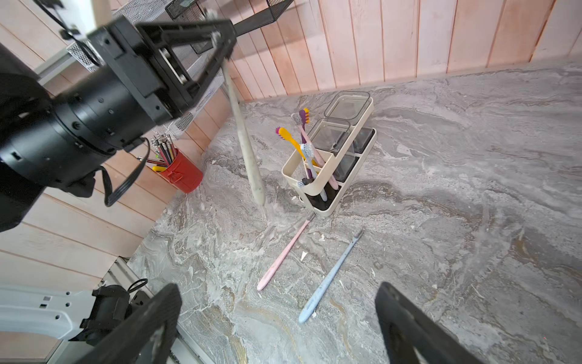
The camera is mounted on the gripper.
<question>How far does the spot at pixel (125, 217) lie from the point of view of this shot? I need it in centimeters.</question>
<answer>68.2 cm</answer>
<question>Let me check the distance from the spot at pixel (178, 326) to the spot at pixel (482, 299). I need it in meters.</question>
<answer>0.545 m</answer>
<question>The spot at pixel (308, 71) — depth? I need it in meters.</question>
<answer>0.697 m</answer>
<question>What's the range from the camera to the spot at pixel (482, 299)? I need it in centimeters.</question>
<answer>26.9 cm</answer>
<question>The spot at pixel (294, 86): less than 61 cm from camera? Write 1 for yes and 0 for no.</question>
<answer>0</answer>
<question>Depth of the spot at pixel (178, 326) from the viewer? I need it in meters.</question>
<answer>0.449 m</answer>
